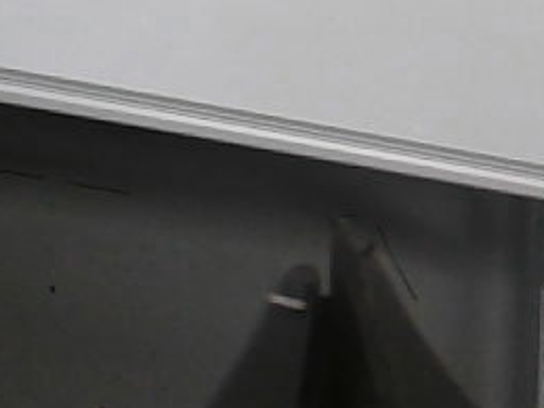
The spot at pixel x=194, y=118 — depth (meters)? Somewhere near 0.464 m.
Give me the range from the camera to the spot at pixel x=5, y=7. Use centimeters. About 43.8 cm.
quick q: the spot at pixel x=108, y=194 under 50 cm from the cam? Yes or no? no
